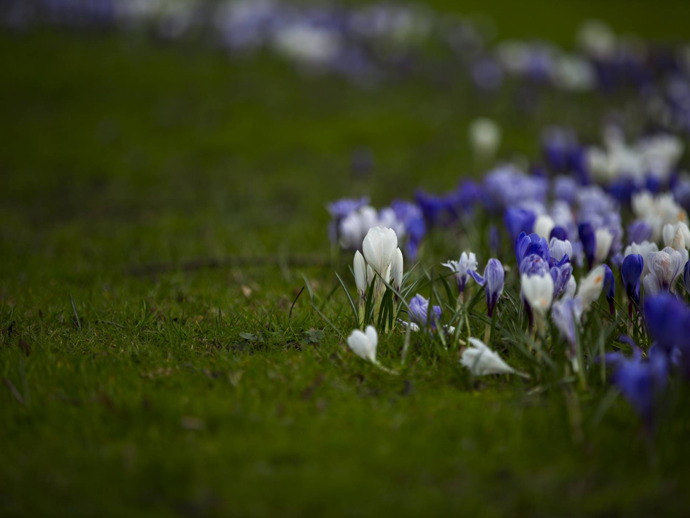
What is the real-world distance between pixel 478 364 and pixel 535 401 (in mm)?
262

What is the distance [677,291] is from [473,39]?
12782mm

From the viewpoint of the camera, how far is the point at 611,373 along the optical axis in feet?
7.92

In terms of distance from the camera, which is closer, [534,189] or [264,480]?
[264,480]

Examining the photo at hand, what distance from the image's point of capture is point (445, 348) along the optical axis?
252 centimetres

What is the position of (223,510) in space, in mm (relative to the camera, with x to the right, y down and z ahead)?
(-381, 788, 1736)

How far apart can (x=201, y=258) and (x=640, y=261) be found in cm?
302

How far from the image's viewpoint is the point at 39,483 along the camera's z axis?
182 centimetres

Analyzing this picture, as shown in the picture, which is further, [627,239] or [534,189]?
[534,189]

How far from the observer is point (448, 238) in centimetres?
456

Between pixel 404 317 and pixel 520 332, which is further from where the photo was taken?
pixel 404 317

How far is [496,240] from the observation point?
11.5ft

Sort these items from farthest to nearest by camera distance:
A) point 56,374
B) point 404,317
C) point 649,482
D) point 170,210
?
point 170,210 > point 404,317 > point 56,374 > point 649,482

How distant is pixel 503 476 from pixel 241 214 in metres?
4.46

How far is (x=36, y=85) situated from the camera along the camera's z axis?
1039 cm

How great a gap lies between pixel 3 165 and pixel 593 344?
7425 mm

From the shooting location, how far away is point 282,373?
8.02 ft

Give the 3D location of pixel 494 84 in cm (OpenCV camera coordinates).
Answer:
(300, -352, 1117)

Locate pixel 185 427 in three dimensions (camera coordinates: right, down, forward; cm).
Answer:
(-60, 64, 209)

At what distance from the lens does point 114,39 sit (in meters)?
14.0

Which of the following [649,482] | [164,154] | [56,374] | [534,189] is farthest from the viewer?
[164,154]

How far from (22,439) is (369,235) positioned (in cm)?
162

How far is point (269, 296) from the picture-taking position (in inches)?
137
